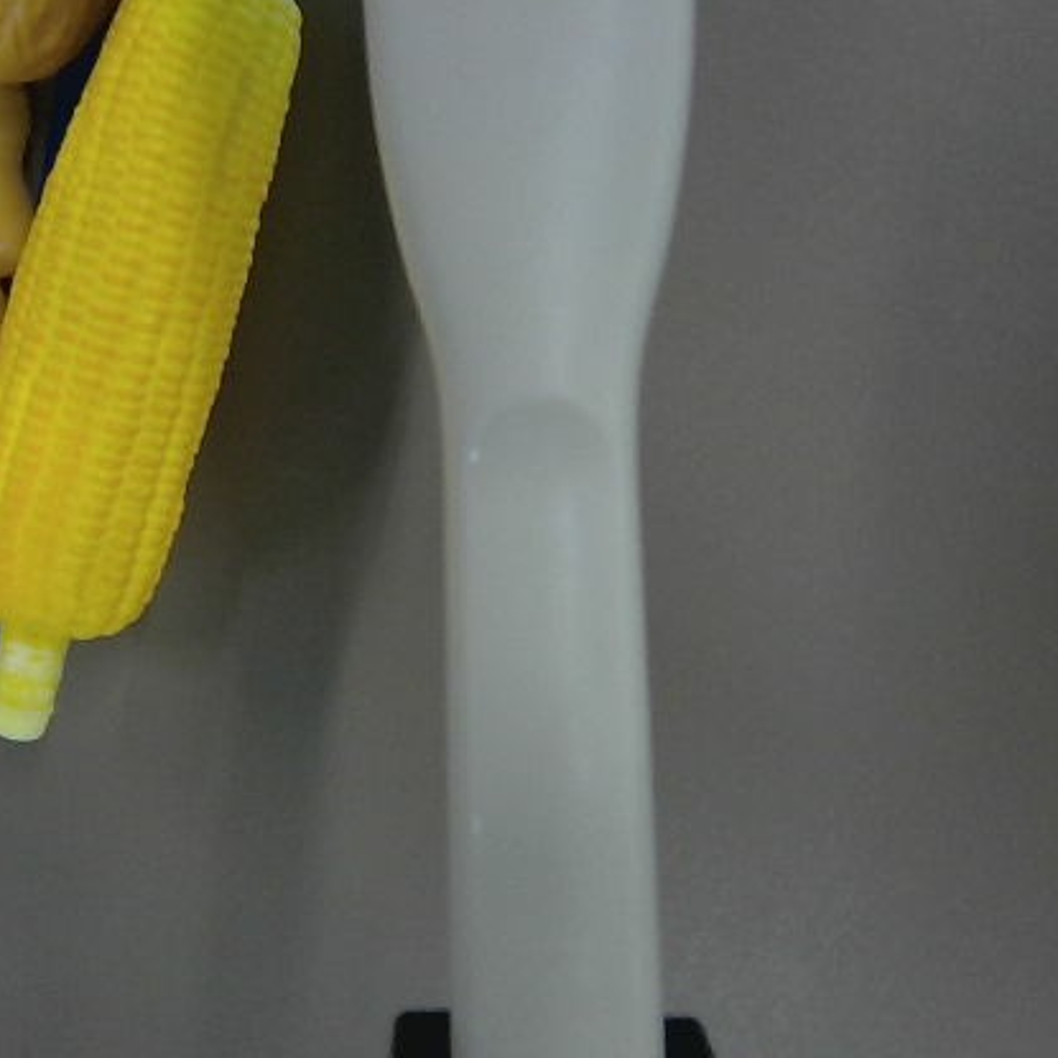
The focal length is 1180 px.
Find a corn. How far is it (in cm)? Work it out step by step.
Pixel: (115, 342)
Opposite edges: (22, 253), (236, 311)
Span in pixels = sqrt((236 - 22)^2 + (311 - 253)^2) = 222 px
Real span ≈ 4.7 cm
Depth = focal length * real span / span in pixels = 1180 * 4.7 / 222 = 25.0 cm
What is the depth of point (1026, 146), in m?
0.26
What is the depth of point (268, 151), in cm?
25.6
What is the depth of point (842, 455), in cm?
27.8
